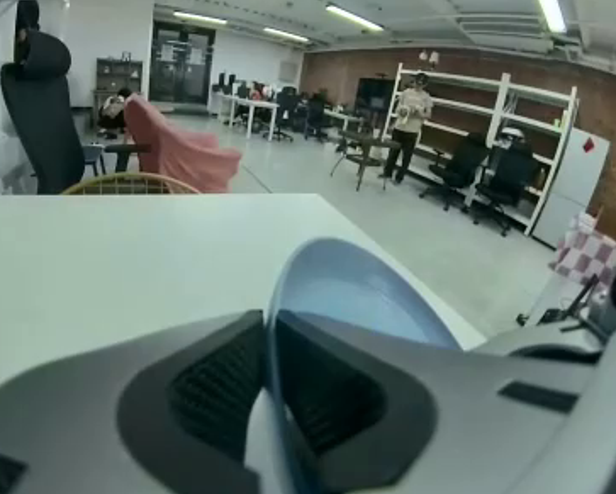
The spot at pixel x=436, y=240 sits 254 cm from the camera.
The camera is separated from the spot at pixel x=404, y=24 by 362 cm.
The z-distance from the camera to the spot at pixel x=387, y=145 is 309 cm.
By my estimate, the spot at pixel x=236, y=140 is 413 cm from the camera.
Measured from the camera, the farther of the spot at pixel x=469, y=19 and the spot at pixel x=447, y=277 is the spot at pixel x=469, y=19.
The range from the camera to the spot at pixel x=80, y=190 is 47 cm.
